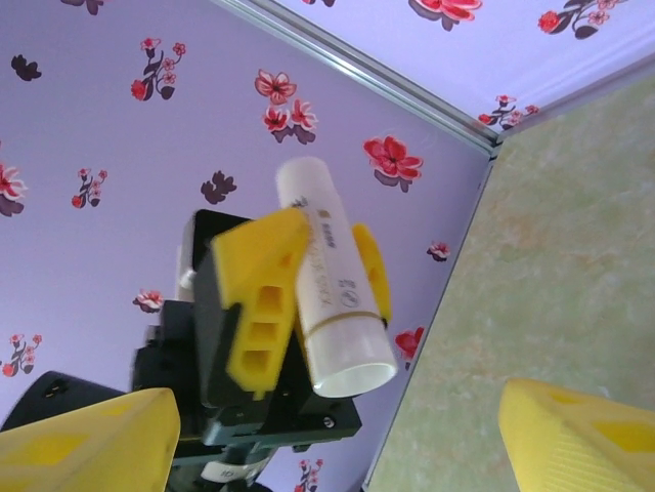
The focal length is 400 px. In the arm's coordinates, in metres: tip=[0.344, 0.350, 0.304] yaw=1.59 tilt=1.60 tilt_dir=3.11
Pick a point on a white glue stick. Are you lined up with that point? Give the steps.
White glue stick: pixel (351, 361)
Where the gripper would land if it went straight down: right of the picture
Error right in the picture ≈ 0.000 m
Error up in the picture ≈ 0.018 m
Picture right, in the arm's axes = (cos(yaw), sin(yaw)) = (cos(1.59), sin(1.59)) = (-0.019, 1.000)
Picture up, in the arm's axes = (-sin(yaw), cos(yaw)) = (-1.000, -0.019)
Move = error right × picture right + error up × picture up = 0.000 × (-0.019, 1.000) + 0.018 × (-1.000, -0.019) = (-0.018, 0.000) m
Goal = tip + move = (0.344, 0.350) + (-0.018, 0.000) = (0.326, 0.350) m
Length of the move = √((-0.018)² + 0.000²) = 0.018 m
Lined up (within 0.02 m)? 0.018 < 0.02, so yes
